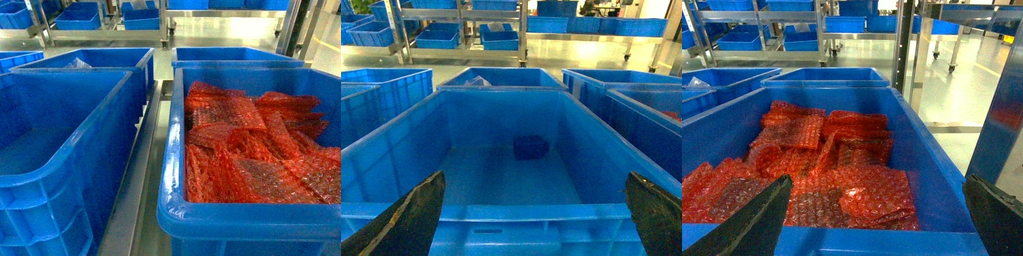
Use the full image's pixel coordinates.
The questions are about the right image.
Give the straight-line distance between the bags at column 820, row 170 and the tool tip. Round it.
0.24 m
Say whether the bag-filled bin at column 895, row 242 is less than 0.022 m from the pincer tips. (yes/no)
no
